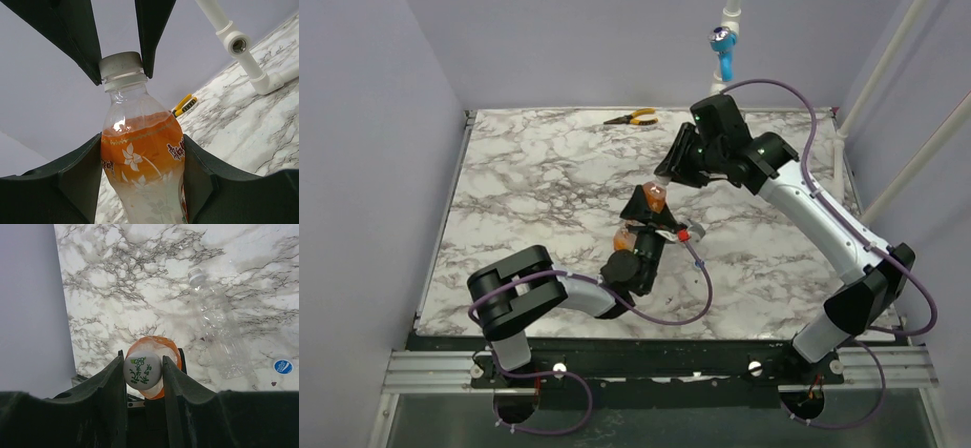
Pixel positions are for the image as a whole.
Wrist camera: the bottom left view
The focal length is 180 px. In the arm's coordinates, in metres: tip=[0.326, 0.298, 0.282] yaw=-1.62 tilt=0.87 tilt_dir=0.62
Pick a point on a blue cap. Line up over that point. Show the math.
Blue cap: at (282, 366)
Going straight down, the gripper lands at: (143, 361)
Gap right in the picture ≈ 0.096 m
Gap up in the picture ≈ -0.070 m
Picture right, in the arm's axes = (cos(yaw), sin(yaw)) = (cos(-1.62), sin(-1.62)) = (-0.049, -0.999)
Picture up, in the arm's axes = (-sin(yaw), cos(yaw)) = (0.999, -0.049)
Move = gap right * picture right + gap up * picture up = 0.096 * (-0.049, -0.999) + (-0.070) * (0.999, -0.049) = (-0.075, -0.092) m
Goal = tip + move = (0.326, 0.298) + (-0.075, -0.092) = (0.251, 0.206) m
Length of the move = sqrt((-0.075)^2 + (-0.092)^2) = 0.119 m
Already lined up (within 0.02 m)? 0.119 >= 0.02, so no
